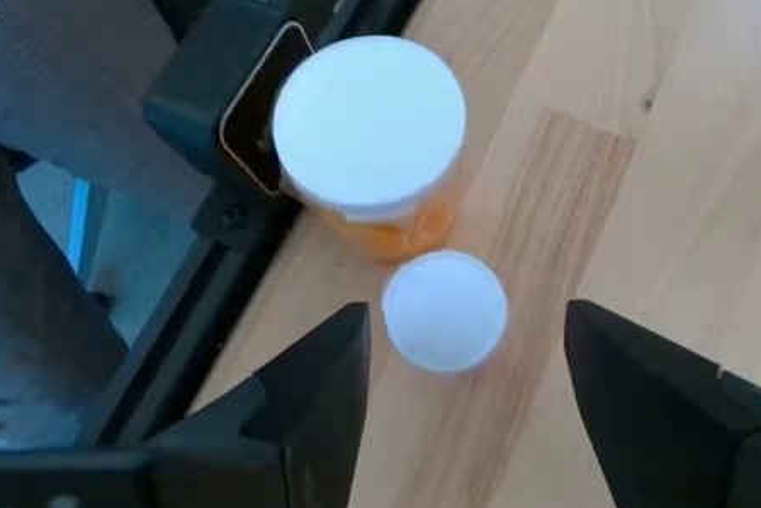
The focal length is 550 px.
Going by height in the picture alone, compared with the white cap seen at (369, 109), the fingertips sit lower.
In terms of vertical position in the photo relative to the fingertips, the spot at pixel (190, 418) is further down.
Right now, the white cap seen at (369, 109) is 2 inches from the gripper tips.
